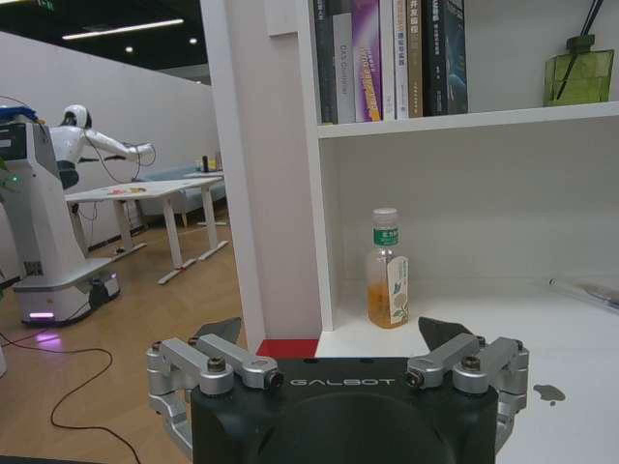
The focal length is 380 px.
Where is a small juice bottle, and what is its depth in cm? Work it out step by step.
Position in the image: (385, 266)
Endpoints: (387, 208), (387, 328)
Span in the image = 328 − 208 = 120 px
True span ≈ 20.1 cm
Distance = focal length × true span / span in the image = 380 × 20.1 / 120 = 63.7 cm
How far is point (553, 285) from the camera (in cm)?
73.2
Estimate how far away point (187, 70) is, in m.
6.017
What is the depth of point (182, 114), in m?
5.940
